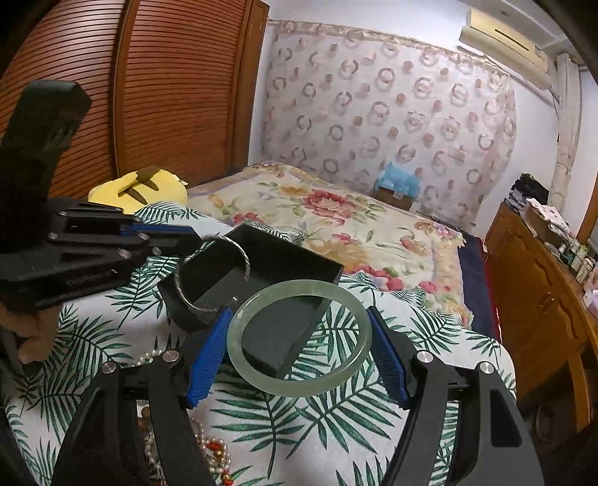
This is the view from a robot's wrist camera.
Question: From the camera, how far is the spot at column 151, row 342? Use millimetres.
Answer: 181

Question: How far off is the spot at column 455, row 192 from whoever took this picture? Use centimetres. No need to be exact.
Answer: 156

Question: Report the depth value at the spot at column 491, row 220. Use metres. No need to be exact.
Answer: 1.51

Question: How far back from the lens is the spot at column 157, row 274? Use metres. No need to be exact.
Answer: 0.25

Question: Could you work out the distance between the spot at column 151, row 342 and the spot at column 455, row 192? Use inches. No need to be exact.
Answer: 83

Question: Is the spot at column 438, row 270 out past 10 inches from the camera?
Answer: yes

